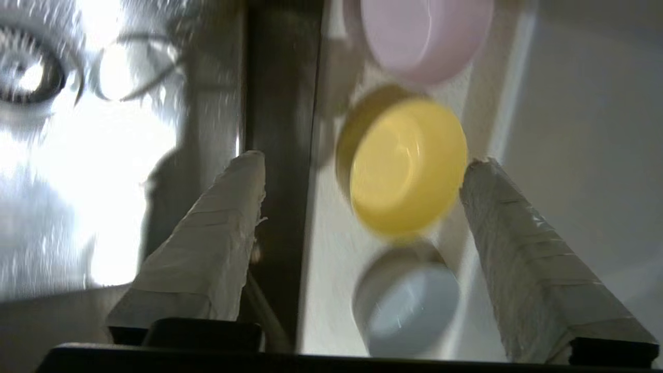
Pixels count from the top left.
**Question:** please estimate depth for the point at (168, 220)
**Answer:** 46.3 cm

